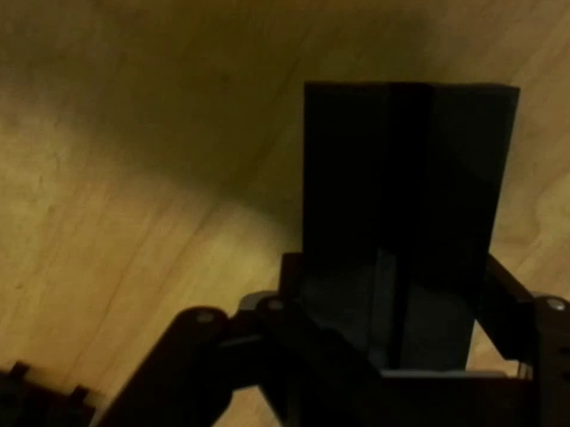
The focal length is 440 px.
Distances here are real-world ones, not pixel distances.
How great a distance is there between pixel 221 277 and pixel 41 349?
112 millimetres

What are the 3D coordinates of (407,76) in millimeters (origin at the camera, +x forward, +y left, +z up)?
(187, -53, 59)

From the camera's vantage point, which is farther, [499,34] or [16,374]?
[16,374]

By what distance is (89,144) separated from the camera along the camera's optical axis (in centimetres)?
19.8

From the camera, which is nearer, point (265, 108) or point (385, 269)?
point (385, 269)

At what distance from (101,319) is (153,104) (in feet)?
0.415

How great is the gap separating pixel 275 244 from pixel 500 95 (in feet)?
0.444

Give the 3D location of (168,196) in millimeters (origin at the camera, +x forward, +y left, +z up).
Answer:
(211, 55, 8)

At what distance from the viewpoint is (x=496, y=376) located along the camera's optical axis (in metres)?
0.093

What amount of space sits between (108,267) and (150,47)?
0.113 metres

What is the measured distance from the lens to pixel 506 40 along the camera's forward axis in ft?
0.591

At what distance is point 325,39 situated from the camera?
0.180 m

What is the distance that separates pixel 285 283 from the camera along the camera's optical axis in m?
0.138

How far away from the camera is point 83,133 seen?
0.196 meters

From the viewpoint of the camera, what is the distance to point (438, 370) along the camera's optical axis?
0.154 m

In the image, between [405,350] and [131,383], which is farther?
[405,350]

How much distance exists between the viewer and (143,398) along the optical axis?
8.7 cm

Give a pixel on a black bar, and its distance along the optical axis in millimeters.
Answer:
[400, 208], 142 millimeters
